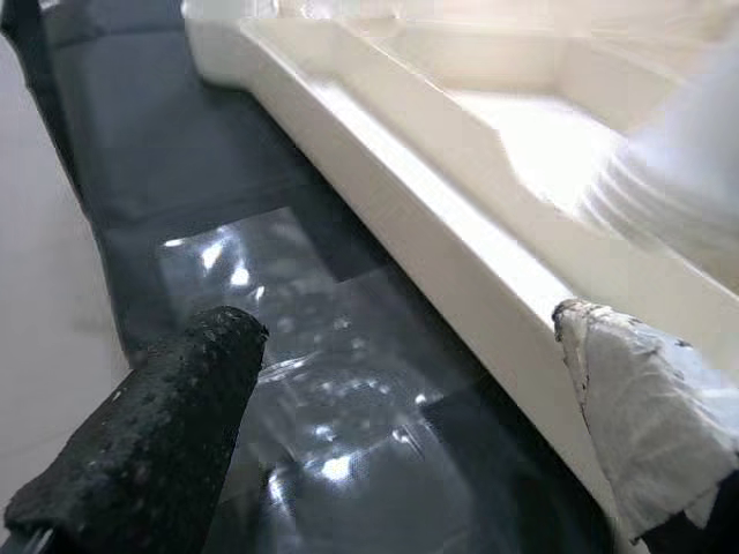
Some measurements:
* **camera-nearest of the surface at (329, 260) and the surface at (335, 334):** the surface at (335, 334)
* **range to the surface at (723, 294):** 111 millimeters
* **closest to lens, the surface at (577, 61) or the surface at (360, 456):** the surface at (360, 456)
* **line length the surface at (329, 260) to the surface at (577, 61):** 235 millimeters
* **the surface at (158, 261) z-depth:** 155 millimeters
